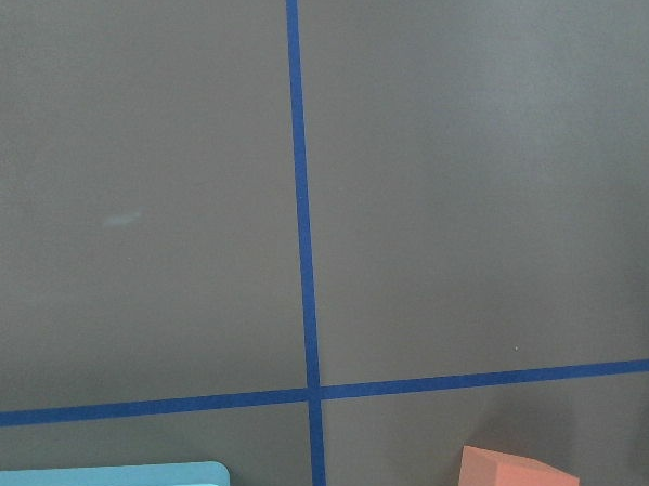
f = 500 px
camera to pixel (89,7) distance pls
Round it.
I'd estimate 38 cm.

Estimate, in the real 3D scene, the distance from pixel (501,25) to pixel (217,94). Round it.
About 25 cm apart.

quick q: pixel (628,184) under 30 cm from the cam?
No.

